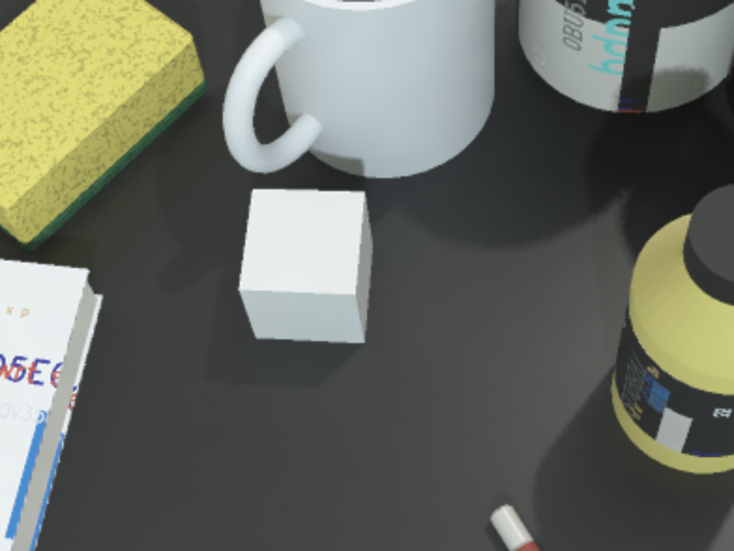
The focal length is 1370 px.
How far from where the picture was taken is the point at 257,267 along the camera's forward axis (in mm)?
454

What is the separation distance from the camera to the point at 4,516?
0.44 meters

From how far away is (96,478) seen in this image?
0.47 meters

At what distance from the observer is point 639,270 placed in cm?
39.8

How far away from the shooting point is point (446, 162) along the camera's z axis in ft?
1.68

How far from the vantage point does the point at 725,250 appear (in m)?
0.36

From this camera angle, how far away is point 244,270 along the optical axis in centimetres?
45.4

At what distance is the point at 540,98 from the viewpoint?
0.52 meters
